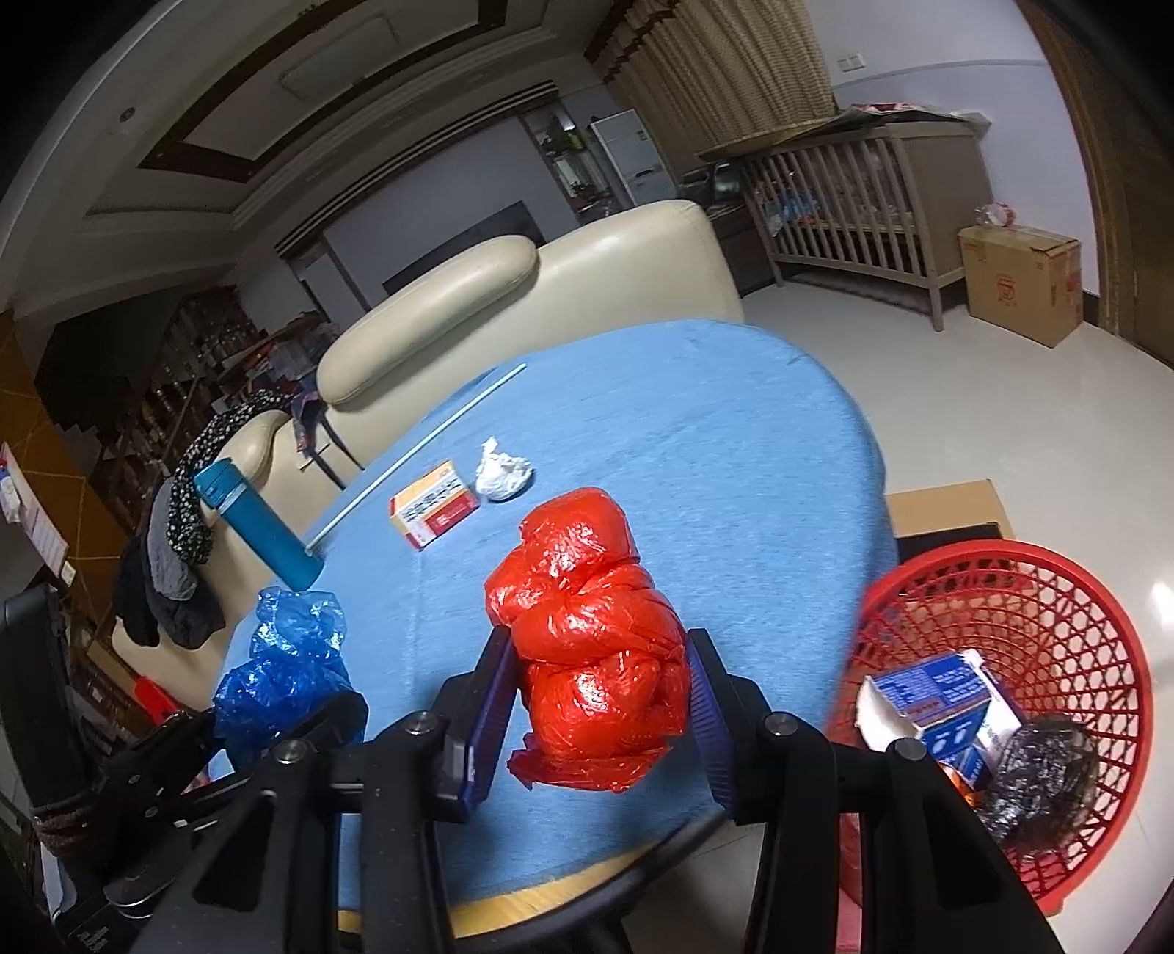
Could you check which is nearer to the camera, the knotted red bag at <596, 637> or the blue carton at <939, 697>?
the knotted red bag
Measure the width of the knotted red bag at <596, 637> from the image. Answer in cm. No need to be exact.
4 centimeters
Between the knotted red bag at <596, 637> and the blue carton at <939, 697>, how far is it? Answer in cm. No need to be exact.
26 centimeters
